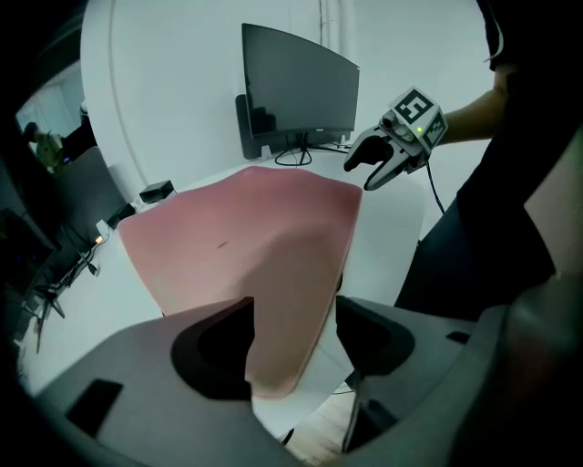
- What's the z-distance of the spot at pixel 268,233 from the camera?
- 22.8 cm
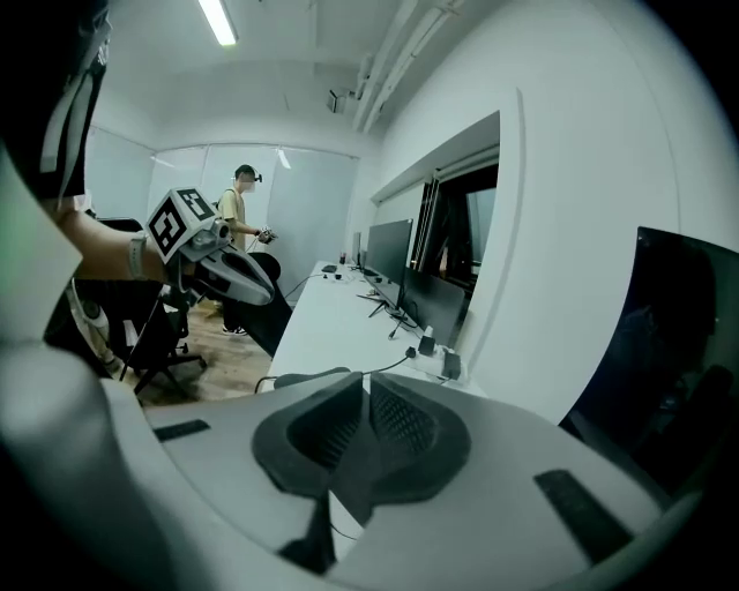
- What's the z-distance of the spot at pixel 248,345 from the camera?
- 146.4 cm
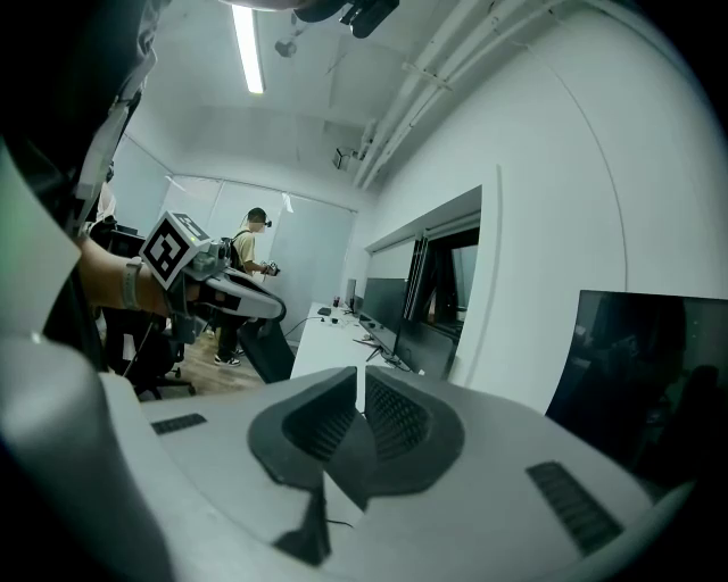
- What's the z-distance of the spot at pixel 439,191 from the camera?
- 107.6 cm
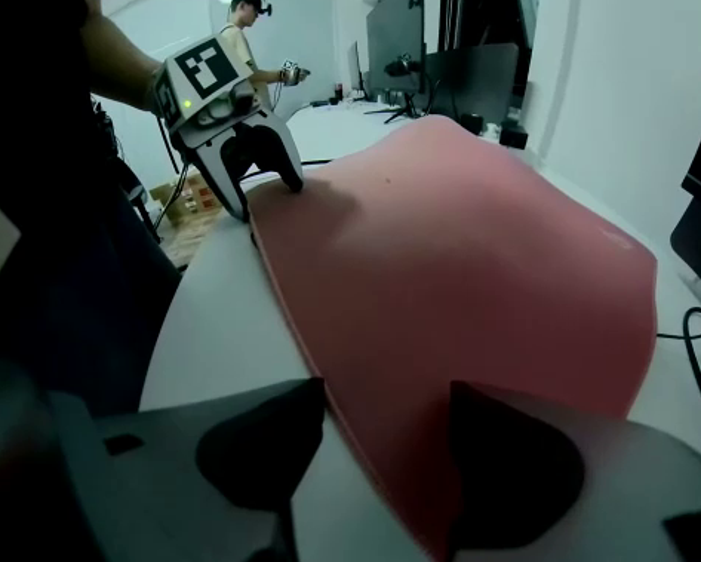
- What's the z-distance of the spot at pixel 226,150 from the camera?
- 22.1 cm
